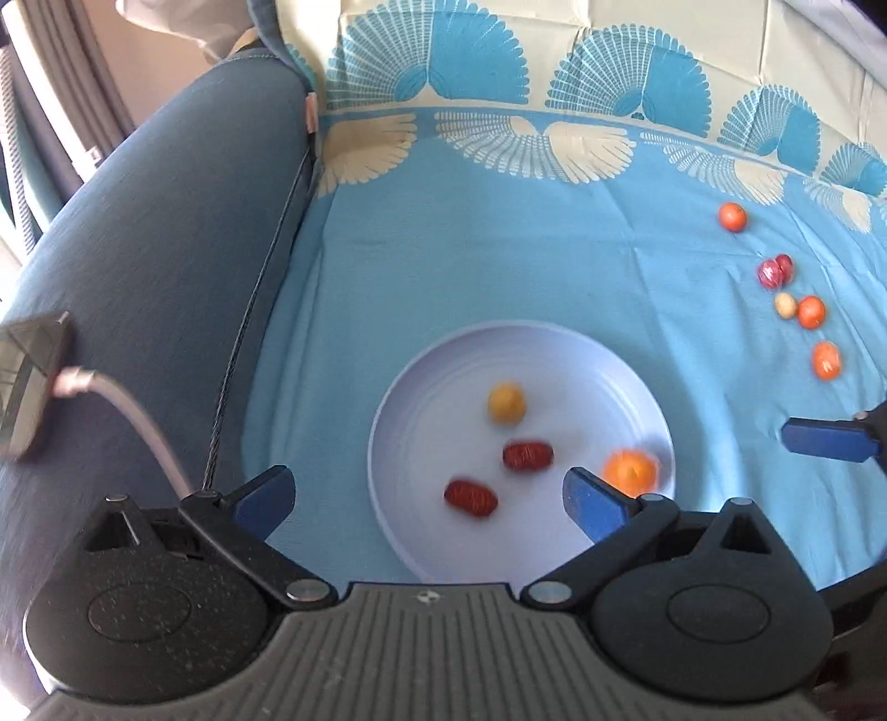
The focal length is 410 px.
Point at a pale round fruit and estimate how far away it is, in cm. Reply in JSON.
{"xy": [780, 301], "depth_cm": 30.9}
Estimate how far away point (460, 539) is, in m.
0.233
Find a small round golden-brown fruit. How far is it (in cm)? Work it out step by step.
Position in the image: (506, 404)
Opposite edges: (506, 382), (506, 425)
Apparent size = 425 - 382 = 43 px
Actual size: about 2.8 cm
Depth = focal length * actual size / apparent size = 410 * 2.8 / 43 = 26.7 cm
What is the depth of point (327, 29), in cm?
36.6
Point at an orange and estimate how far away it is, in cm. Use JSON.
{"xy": [630, 471], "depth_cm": 22.1}
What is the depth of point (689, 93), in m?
0.415
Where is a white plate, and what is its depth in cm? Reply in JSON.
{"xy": [589, 404], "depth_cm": 27.5}
